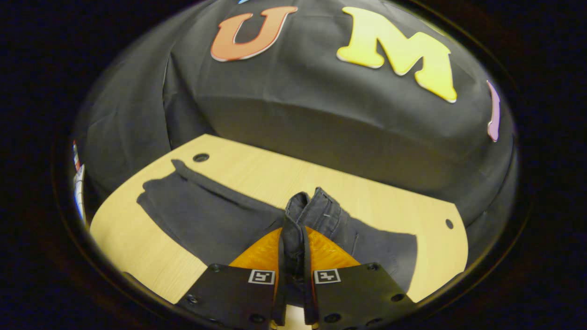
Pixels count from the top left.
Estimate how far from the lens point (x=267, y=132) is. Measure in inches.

That's 17.0 in.

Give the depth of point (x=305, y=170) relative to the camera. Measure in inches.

Roughly 17.1 in from the viewpoint.

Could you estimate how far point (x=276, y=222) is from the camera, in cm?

Estimated at 24.0 cm.

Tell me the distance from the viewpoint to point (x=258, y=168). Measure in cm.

Approximately 40.8 cm.

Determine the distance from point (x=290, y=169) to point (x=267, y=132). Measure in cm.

My estimate is 14.3 cm.

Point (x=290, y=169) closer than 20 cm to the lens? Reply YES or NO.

NO.

